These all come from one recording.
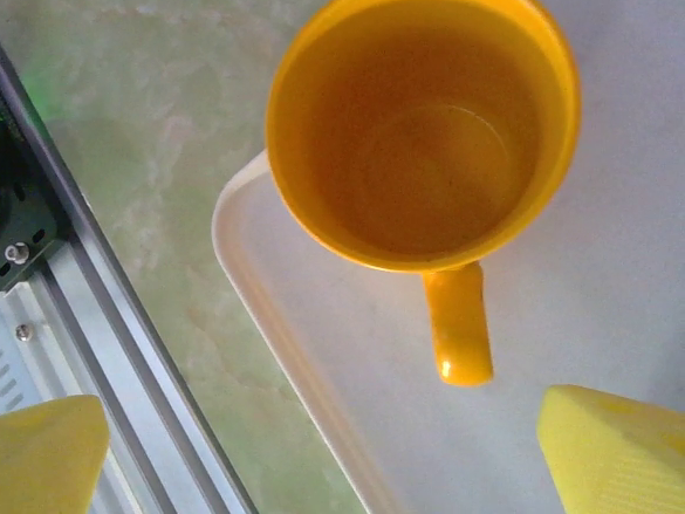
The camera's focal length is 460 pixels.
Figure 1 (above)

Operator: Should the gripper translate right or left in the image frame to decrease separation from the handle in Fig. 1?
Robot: right
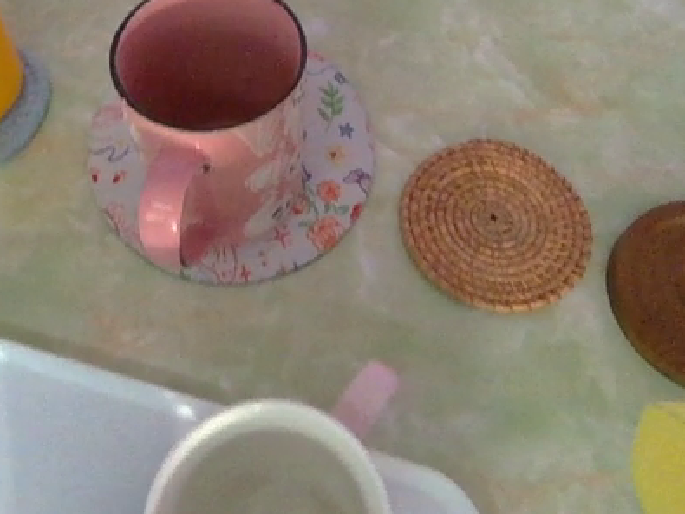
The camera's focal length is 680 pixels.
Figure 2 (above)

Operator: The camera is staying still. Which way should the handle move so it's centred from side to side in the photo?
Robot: right
